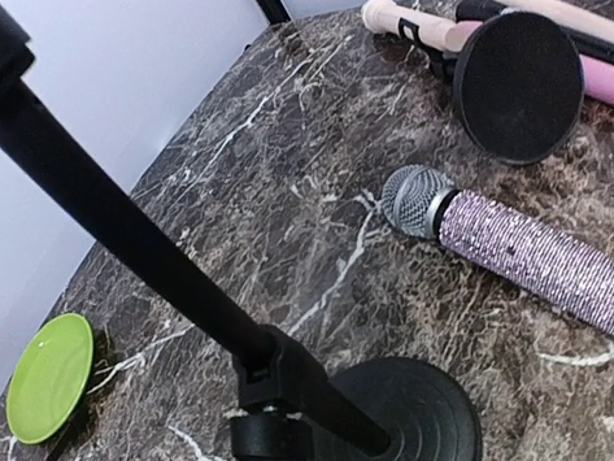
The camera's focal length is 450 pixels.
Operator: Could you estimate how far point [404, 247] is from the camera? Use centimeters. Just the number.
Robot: 32
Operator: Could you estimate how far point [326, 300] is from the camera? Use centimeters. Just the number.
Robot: 32
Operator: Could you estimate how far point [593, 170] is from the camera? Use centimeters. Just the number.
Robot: 28
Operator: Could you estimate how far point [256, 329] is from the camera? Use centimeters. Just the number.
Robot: 12
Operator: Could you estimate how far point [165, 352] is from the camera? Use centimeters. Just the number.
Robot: 36
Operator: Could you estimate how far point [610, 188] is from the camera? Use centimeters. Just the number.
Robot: 27
